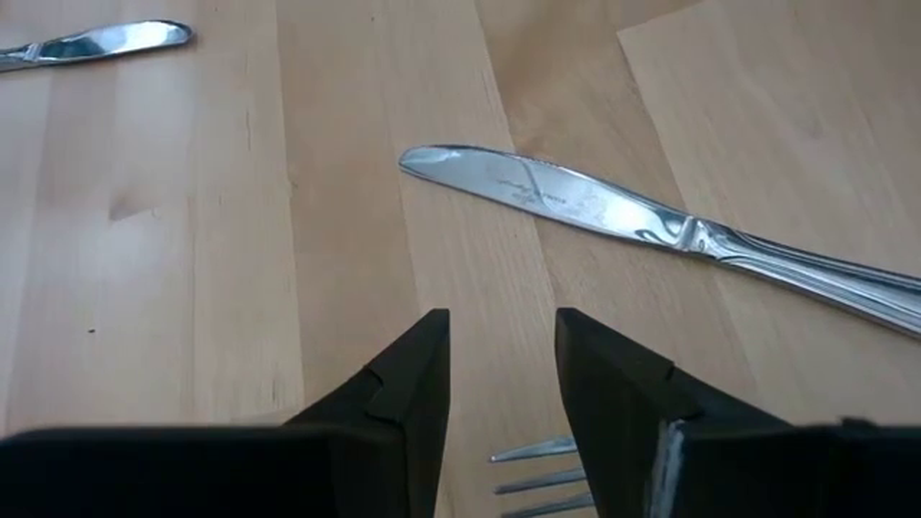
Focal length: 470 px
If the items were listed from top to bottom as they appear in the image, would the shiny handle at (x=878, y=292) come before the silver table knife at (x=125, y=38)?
no

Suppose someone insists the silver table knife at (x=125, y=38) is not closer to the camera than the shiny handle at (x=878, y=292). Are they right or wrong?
right

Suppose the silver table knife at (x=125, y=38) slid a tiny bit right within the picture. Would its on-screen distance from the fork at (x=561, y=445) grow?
no

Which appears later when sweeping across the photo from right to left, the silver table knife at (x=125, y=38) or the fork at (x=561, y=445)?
the silver table knife

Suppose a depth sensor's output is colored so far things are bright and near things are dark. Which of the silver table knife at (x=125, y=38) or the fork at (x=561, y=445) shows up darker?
the fork

